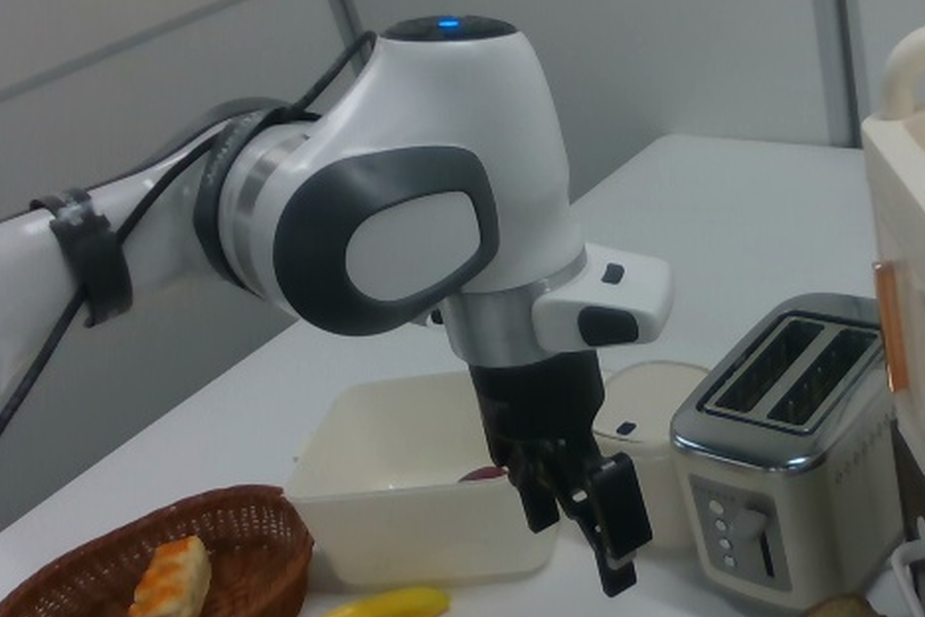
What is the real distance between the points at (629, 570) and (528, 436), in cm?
10.9
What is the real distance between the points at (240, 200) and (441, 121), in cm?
10.4
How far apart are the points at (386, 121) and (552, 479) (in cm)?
24.2
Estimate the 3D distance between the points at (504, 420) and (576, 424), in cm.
4.1
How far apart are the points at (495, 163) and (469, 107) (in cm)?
3.1
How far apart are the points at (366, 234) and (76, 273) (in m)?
0.155
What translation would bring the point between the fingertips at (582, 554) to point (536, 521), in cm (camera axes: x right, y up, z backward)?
-3.1, 1.8, -2.6
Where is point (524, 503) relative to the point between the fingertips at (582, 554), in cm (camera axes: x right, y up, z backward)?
-3.8, 3.1, -1.6
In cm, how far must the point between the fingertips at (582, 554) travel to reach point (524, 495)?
5.5
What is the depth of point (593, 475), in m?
0.671
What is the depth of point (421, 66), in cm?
57.2
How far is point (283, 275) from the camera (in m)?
0.553
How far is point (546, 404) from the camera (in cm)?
67.5
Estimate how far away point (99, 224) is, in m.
0.592
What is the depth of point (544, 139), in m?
0.612
